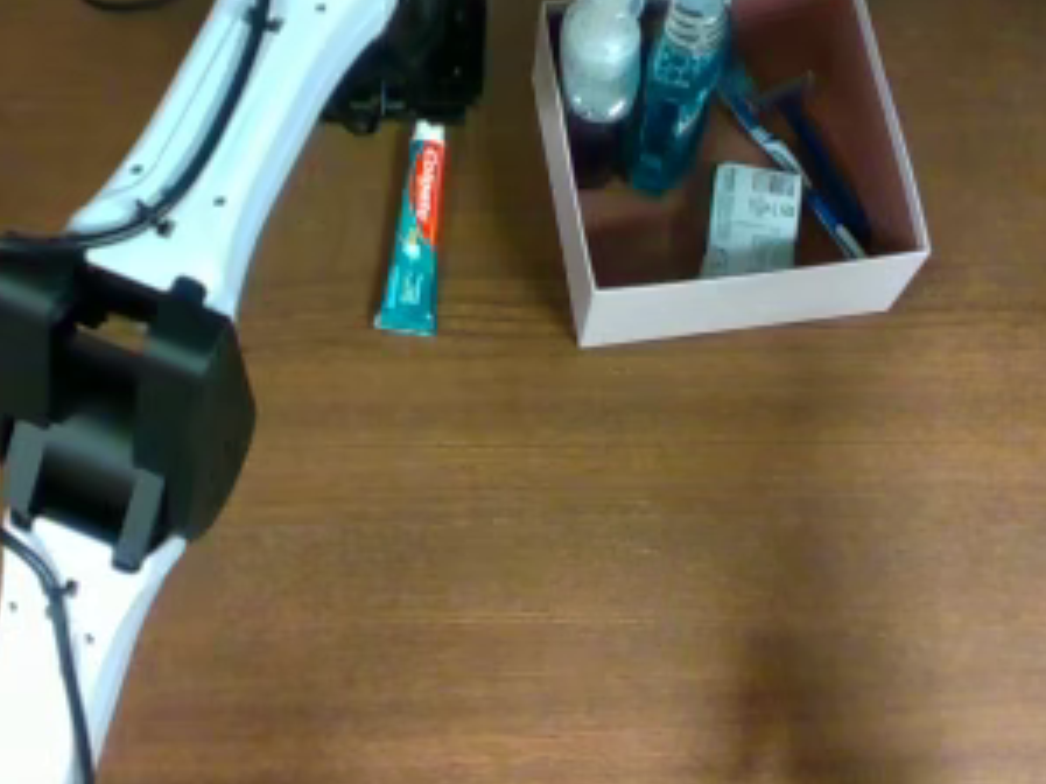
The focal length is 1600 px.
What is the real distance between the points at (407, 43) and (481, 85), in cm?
6.1
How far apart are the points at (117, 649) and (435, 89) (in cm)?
32.3
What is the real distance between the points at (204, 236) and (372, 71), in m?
0.238
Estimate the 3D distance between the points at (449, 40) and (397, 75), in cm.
4.3
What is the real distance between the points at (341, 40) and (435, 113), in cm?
20.3
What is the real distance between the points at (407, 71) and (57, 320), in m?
0.250
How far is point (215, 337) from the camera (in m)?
0.558
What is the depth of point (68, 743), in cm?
64.5
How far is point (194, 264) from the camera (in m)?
0.573
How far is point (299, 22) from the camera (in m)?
0.618
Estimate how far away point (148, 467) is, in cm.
59.4
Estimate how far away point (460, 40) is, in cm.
82.5
